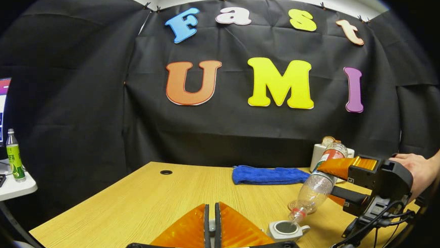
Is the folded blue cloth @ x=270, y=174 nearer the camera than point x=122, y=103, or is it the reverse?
folded blue cloth @ x=270, y=174
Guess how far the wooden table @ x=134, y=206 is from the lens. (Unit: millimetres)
311
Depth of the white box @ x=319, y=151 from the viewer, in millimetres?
629
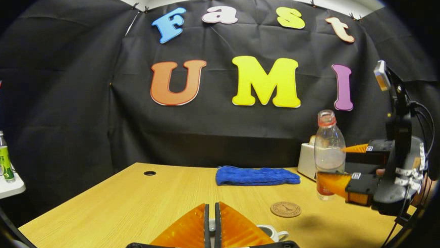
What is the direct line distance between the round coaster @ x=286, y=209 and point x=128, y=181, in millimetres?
526
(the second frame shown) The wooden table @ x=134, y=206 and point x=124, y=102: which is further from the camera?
point x=124, y=102
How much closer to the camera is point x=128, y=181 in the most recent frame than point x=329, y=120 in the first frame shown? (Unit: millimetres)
221
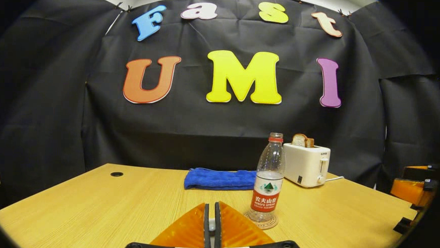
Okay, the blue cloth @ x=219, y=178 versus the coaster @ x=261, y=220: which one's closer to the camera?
coaster
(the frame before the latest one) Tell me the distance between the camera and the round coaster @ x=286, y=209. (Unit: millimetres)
356
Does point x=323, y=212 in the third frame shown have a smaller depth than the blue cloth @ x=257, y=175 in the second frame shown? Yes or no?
yes
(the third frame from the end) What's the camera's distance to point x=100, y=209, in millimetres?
252
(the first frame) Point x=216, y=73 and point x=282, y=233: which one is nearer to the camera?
point x=282, y=233
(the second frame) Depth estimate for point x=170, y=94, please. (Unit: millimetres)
786
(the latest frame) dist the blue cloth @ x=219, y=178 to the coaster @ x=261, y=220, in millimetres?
264
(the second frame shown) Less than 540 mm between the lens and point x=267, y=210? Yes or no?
yes
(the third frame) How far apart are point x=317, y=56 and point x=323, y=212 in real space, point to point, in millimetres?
829
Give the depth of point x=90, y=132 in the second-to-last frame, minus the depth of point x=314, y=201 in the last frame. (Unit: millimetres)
258
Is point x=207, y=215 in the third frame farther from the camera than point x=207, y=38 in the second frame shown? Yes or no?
no
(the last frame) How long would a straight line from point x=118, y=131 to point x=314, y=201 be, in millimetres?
870
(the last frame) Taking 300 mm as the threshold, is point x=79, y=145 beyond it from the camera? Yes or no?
yes
